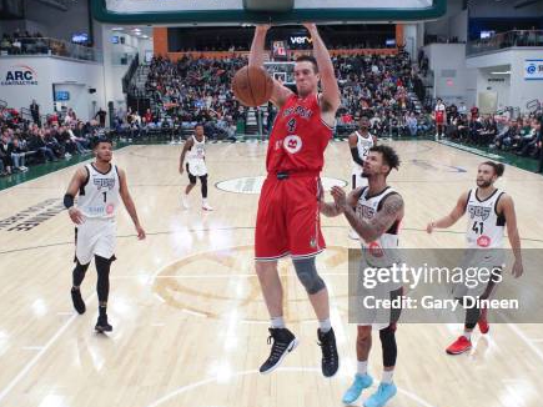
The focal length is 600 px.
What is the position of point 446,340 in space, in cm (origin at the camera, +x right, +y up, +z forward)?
(164, -128, 558)

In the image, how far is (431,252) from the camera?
846cm

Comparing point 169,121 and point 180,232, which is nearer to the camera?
point 180,232

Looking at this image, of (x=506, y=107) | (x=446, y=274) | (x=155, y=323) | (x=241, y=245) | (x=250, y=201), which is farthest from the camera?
(x=506, y=107)

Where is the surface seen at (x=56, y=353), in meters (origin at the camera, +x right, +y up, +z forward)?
(-1.91, -1.34, 5.35)

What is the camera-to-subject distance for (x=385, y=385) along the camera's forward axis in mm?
4350

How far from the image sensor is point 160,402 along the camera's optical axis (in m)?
4.48

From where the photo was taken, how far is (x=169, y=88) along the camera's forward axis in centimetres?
3277

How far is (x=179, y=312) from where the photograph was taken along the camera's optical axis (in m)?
6.32

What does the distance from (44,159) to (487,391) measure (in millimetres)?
17765

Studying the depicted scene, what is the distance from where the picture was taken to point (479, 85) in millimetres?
31000

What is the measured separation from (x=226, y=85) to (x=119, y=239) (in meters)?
23.9

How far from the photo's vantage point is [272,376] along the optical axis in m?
4.91

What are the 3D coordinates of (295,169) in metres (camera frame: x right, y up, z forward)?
(0.14, 0.20, 3.48)

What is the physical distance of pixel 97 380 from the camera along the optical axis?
485cm

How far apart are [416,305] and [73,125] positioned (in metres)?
19.7

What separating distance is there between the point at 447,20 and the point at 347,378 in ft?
119

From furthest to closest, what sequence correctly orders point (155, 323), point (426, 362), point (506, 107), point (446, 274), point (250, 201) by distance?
point (506, 107) > point (250, 201) > point (446, 274) > point (155, 323) > point (426, 362)

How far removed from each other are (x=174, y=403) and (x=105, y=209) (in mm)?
2121

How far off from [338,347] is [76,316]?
2779mm

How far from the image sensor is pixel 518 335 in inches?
222

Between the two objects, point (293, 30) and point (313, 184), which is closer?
point (313, 184)

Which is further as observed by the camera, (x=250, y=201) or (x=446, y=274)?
(x=250, y=201)
